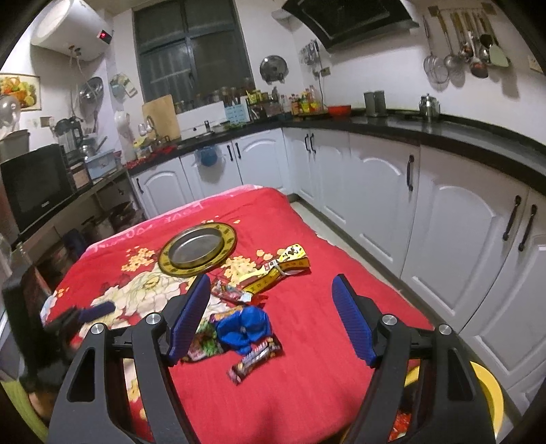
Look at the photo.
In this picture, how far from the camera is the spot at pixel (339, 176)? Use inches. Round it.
42
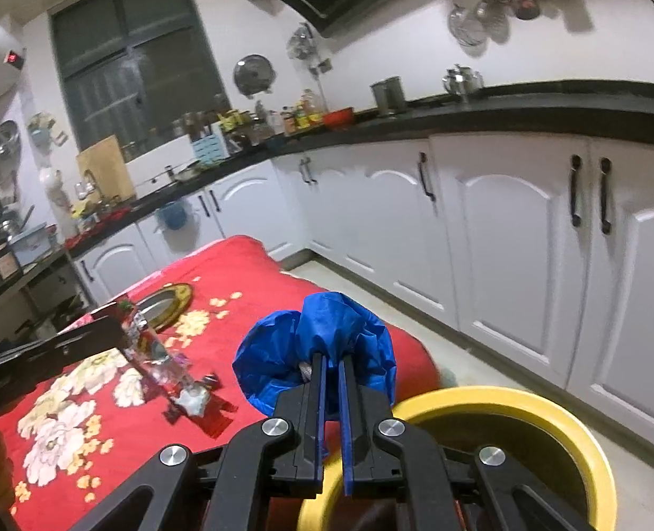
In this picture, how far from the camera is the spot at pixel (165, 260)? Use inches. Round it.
64
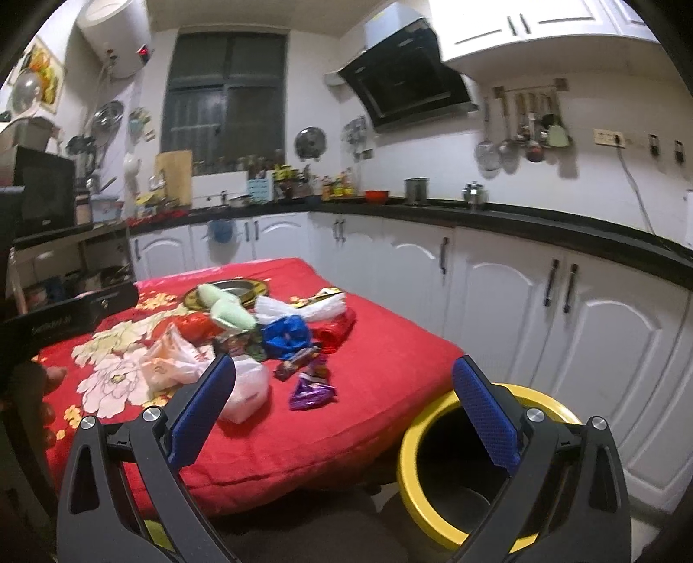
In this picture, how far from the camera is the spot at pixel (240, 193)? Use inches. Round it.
80
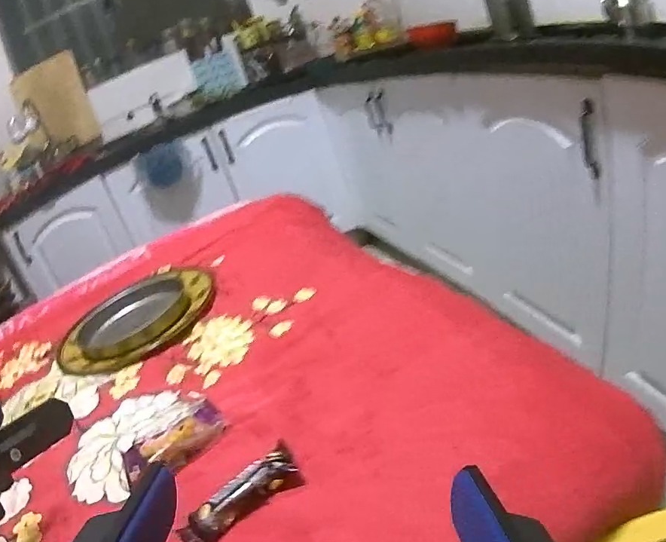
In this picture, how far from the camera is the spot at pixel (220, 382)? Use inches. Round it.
13
